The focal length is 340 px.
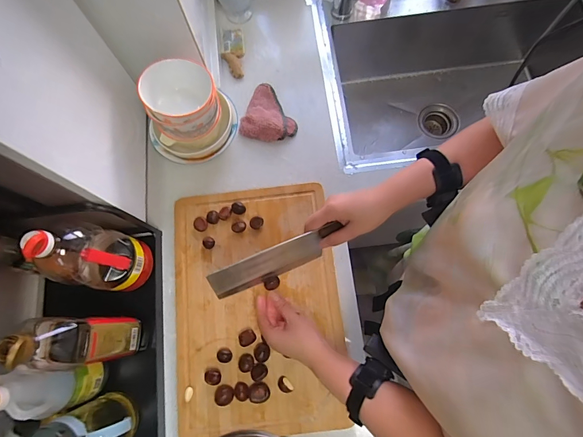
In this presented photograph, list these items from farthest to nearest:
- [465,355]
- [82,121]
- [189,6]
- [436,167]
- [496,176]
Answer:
[189,6] → [82,121] → [436,167] → [496,176] → [465,355]

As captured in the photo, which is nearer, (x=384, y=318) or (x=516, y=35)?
(x=384, y=318)

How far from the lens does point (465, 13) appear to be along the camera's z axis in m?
0.82

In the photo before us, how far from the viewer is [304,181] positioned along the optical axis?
0.70 meters

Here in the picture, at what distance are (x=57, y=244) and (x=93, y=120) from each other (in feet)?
0.92

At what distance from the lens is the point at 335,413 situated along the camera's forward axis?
560mm

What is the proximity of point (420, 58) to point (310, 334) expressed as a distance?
824 mm

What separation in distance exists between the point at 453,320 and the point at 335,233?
186 mm

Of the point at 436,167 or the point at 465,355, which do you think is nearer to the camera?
the point at 465,355

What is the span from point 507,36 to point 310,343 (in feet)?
3.11

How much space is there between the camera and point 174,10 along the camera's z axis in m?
0.62

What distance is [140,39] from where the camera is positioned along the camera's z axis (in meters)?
0.62

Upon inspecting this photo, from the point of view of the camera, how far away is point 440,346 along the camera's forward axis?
1.129ft

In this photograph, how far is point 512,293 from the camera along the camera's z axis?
0.28 metres

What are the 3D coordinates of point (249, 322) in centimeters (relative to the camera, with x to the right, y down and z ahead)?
(-7.5, 18.8, 61.1)

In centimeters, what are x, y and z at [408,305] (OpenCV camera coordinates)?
(15.3, 11.5, 44.5)

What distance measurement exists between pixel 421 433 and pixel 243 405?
0.31m

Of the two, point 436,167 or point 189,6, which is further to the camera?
point 189,6

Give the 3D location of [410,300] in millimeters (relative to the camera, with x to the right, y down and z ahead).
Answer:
(156, 108, 445)

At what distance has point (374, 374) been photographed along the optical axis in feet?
1.50

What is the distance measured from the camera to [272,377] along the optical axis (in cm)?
58.2

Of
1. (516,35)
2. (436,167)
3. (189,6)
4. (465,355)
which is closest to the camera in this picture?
(465,355)

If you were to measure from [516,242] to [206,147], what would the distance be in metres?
0.56
